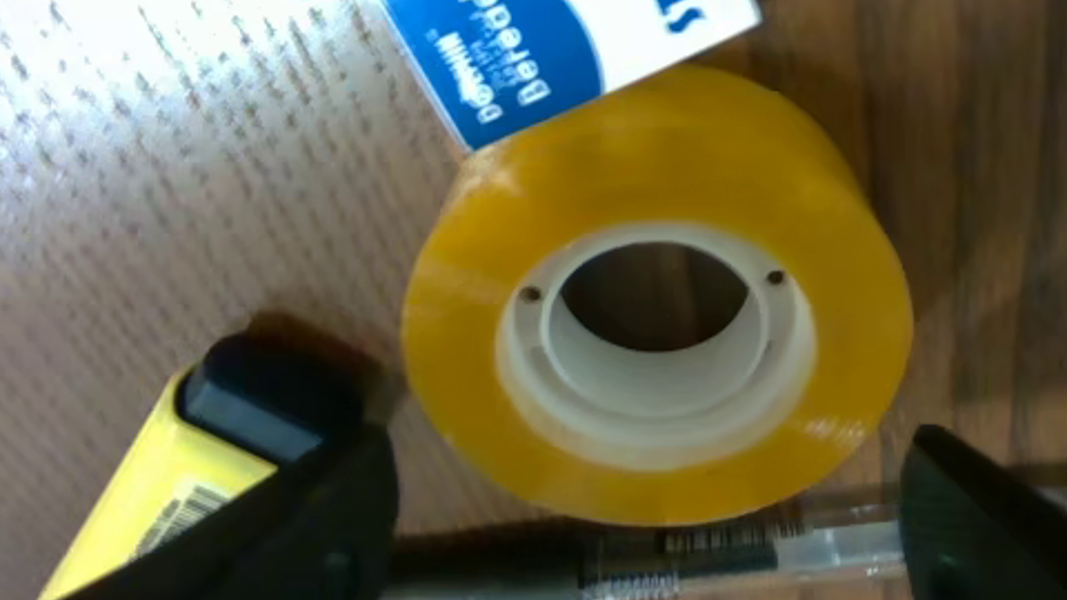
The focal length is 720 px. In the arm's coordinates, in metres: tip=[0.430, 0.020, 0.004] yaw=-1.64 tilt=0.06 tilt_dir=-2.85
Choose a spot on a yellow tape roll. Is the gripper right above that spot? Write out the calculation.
Yellow tape roll: at (667, 438)
Where the gripper would land: (633, 462)
Offset right in the image: about 0.005 m
Offset up in the image: about 0.005 m
Image right, in the arm's axes = (cos(yaw), sin(yaw)) = (cos(-1.64), sin(-1.64)) = (-0.069, -0.998)
Image up, in the arm's axes = (-sin(yaw), cos(yaw)) = (0.998, -0.069)
Move = offset right * image right + offset up * image up = 0.005 * (-0.069, -0.998) + 0.005 * (0.998, -0.069) = (0.005, -0.005) m
Goal = tip + move = (0.430, 0.020) + (0.005, -0.005) = (0.435, 0.015) m
Length of the move = sqrt(0.005^2 + (-0.005)^2) = 0.007 m
Lined up (within 0.02 m)? 0.007 < 0.02, so yes
